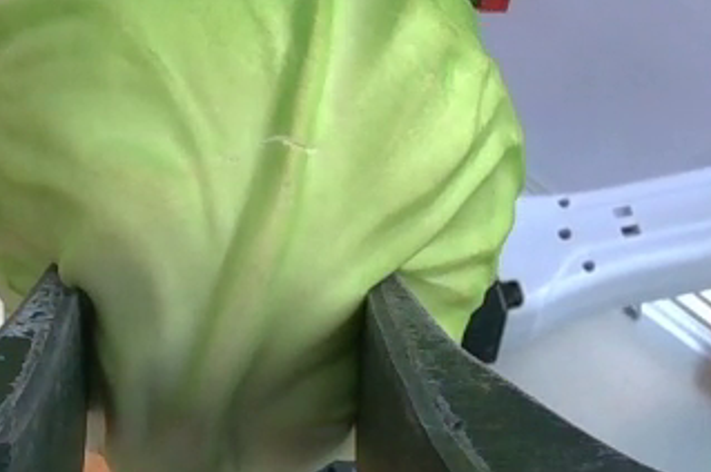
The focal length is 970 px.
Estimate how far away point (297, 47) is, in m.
0.129
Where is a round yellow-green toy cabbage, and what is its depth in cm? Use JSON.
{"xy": [239, 148], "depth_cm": 12.4}
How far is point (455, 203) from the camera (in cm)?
13.5
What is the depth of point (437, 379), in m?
0.098
